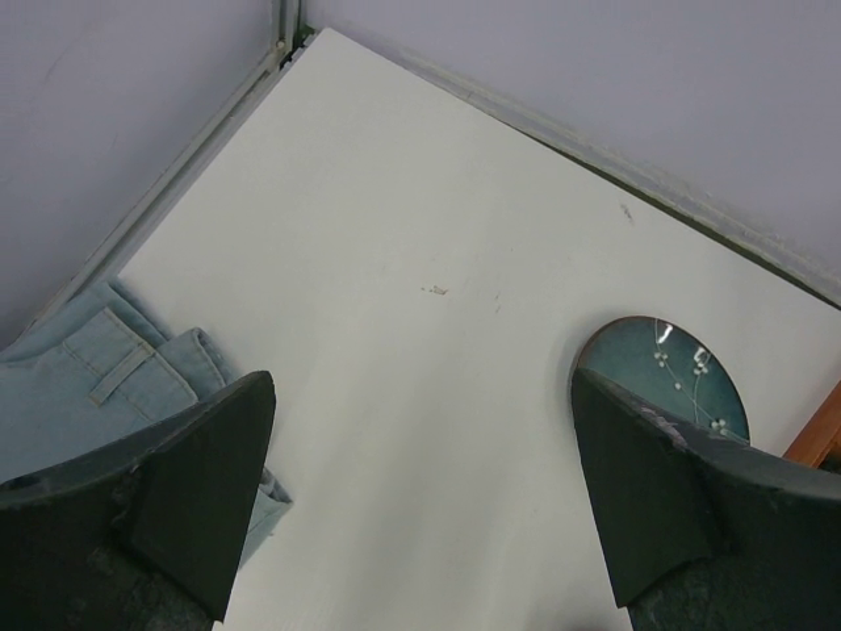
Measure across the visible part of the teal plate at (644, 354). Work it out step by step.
True span ≈ 18.5 cm
Edge pixels: (599, 331), (743, 406)
Apparent span = sqrt((743 - 599)^2 + (406 - 331)^2) = 162 px
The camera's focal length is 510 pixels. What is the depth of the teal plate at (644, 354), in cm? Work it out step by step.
Distance from the camera = focal length * true span / apparent span = 510 * 18.5 / 162 = 58.2 cm
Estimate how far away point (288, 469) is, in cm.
43.2
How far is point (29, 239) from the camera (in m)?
0.40
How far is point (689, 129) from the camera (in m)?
0.60
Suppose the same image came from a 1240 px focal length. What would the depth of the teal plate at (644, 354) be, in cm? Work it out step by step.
Distance from the camera = focal length * true span / apparent span = 1240 * 18.5 / 162 = 141.6 cm
